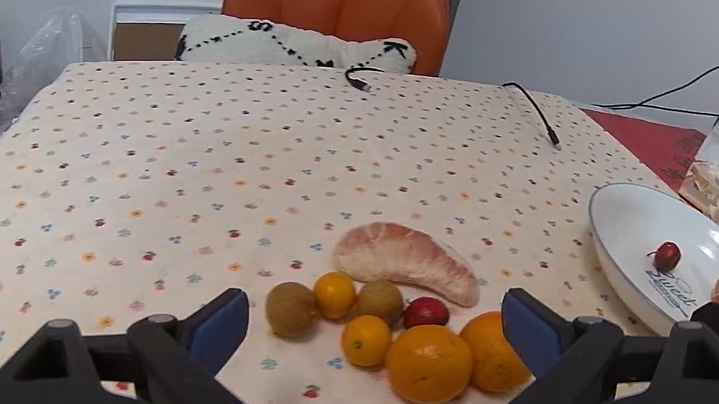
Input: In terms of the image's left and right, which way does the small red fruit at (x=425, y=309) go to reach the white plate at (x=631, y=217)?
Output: right
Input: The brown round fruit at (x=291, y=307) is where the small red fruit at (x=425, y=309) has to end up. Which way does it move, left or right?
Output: left
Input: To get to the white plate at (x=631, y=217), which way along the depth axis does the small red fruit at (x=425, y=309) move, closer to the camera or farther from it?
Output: farther
